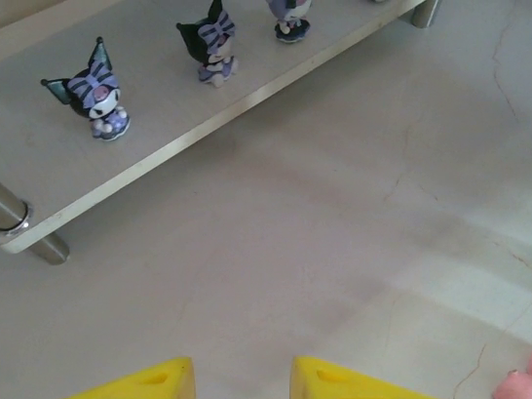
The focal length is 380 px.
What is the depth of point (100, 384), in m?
0.280
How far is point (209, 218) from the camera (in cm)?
33.8
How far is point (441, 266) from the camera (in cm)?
29.7
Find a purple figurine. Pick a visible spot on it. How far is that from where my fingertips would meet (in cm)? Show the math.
Where the fingertips would meet: at (241, 376), depth ≈ 9.4 cm
Purple figurine: at (91, 93), depth ≈ 25.9 cm
Forward = object depth - fingertip depth = 25.9 - 9.4 = 16.5 cm
Right of the fingertips ≈ -10.0 cm
Down from the fingertips ≈ -13.0 cm
Total distance = sqrt(forward^2 + right^2 + down^2) = sqrt(16.5^2 + (-10.0)^2 + (-13.0)^2) = 23.3 cm
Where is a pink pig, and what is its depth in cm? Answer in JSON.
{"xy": [521, 394], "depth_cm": 23.4}
